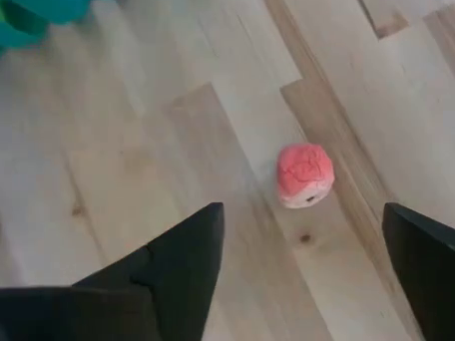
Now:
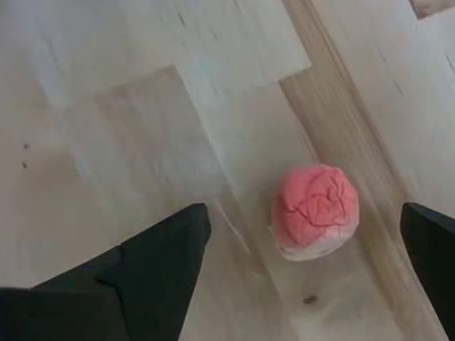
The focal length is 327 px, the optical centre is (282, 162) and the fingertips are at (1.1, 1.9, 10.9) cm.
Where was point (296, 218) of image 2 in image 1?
[288, 177]
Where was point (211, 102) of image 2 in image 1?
[235, 106]
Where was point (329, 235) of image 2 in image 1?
[310, 187]
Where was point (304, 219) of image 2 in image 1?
[293, 177]
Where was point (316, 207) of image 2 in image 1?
[301, 169]
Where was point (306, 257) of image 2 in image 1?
[299, 205]
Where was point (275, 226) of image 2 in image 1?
[277, 185]
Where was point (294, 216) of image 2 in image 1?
[287, 176]
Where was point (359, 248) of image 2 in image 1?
[338, 201]
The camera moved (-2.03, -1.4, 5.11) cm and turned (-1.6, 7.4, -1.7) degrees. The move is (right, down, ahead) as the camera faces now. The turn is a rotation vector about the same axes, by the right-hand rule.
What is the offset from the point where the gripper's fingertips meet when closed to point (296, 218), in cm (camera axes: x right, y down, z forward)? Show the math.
Same point in image 1: (288, 177)
Lens distortion: small
Corrected for the turn = (288, 177) rotated by (1.6, -7.4, 1.7) degrees = (245, 167)
Parallax in x = 245 - 296 = -51 px
Pixels from centre = 245 - 282 = -37 px
Depth = (focal length × move right - pixels from centre × move ahead) / parallax = (327 × (-2.03) - (-37) × 5.11) / (-51) = (-663.81 - (-189.07)) / (-51) = -474.74 / (-51) = 9.3 cm
Right of the camera = (x - centre x) × depth / focal length = (296 - 282) × 9.3 / 327 = 0.4 cm
Down from the camera = (y - centre y) × depth / focal length = (218 - 162) × 9.3 / 327 = 1.6 cm
From the fingertips = (right, down, depth) - fingertips = (0.4, 1.6, 9.3) - (1.1, 1.9, 10.9) = (-0.7, -0.3, -1.6) cm
Would the fingertips close on that exact spot? yes
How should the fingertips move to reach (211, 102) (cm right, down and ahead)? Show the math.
Same point in image 1: (235, 106)
Lens distortion: small
Corrected for the turn = (235, 106) rotated by (1.6, -7.4, 1.7) degrees = (192, 93)
Parallax in x = 192 - 211 = -19 px
Pixels from centre = 192 - 282 = -90 px
Depth = (focal length × move right - pixels from centre × move ahead) / parallax = (327 × (-2.03) - (-90) × 5.11) / (-19) = (-663.81 - (-459.9)) / (-19) = -203.91 / (-19) = 10.7 cm
Right of the camera = (x - centre x) × depth / focal length = (211 - 282) × 10.7 / 327 = -2.3 cm
Down from the camera = (y - centre y) × depth / focal length = (102 - 162) × 10.7 / 327 = -2.0 cm
From the fingertips = (right, down, depth) - fingertips = (-2.3, -2.0, 10.7) - (1.1, 1.9, 10.9) = (-3.4, -3.9, -0.2) cm
Would the fingertips close on that exact spot? no
